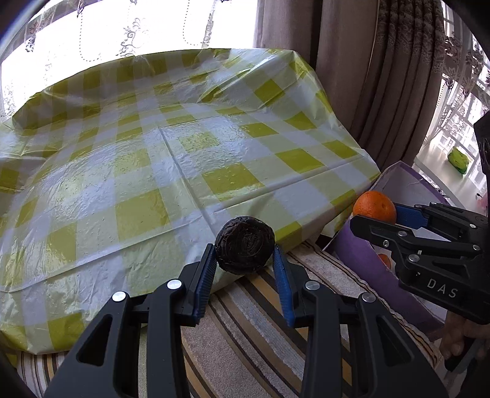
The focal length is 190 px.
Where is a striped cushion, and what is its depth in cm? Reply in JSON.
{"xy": [245, 330], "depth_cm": 11.5}
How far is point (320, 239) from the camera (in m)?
0.209
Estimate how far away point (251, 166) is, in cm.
24.3
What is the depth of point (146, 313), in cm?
6.3
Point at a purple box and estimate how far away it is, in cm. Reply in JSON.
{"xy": [361, 254], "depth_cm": 17.5}
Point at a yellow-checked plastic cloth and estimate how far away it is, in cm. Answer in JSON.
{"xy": [159, 171], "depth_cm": 22.2}
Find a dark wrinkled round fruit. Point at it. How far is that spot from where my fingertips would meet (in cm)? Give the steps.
Where the fingertips would meet: pixel (246, 252), depth ~ 13.1 cm
Dark wrinkled round fruit: pixel (244, 243), depth ~ 11.3 cm
Forward = object depth - fingertip depth = 11.3 - 13.1 = -1.8 cm
Right of the fingertips ~ -0.1 cm
Down from the fingertips ~ -1.1 cm
Straight-line distance = sqrt(forward**2 + right**2 + down**2) = sqrt((-1.8)**2 + (-0.1)**2 + (-1.1)**2) = 2.1 cm
